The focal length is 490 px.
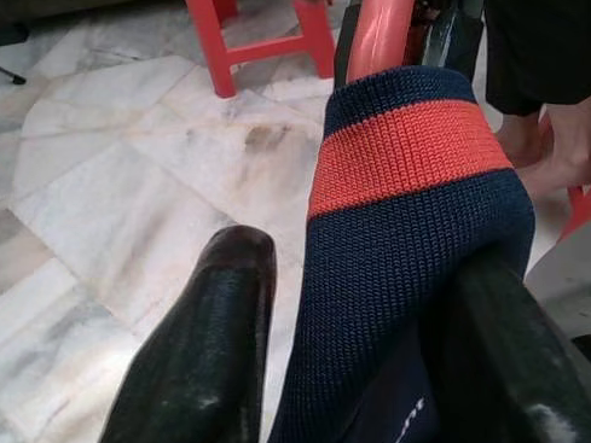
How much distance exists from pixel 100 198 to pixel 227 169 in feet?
1.056

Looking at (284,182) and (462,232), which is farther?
(284,182)

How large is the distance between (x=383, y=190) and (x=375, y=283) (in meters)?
0.014

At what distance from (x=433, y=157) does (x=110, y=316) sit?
3.478ft

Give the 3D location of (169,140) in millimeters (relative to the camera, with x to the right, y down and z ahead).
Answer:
(-317, -205, 1238)

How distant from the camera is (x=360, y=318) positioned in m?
0.072

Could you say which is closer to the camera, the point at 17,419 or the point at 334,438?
the point at 334,438

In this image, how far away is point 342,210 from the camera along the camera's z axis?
3.03 inches

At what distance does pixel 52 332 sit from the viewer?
3.413ft

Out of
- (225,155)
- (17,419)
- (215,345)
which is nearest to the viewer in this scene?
(215,345)

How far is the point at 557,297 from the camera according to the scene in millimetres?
408

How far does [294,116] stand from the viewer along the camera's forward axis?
118.9 cm

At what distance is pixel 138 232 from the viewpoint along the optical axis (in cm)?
111.7

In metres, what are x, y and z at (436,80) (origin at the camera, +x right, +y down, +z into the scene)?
(0.023, -0.023, 0.079)

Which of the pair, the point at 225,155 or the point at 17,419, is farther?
the point at 225,155

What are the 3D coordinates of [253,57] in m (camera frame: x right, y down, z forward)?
(-0.104, -0.408, 1.206)

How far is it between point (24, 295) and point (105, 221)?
236mm

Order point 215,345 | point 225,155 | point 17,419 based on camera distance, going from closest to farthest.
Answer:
point 215,345 → point 17,419 → point 225,155

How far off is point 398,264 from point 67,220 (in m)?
1.244

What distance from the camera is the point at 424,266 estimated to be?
7.0cm

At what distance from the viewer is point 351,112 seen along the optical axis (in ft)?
0.263

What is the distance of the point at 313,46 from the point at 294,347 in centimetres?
120.2

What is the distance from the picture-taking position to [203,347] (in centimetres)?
6.3
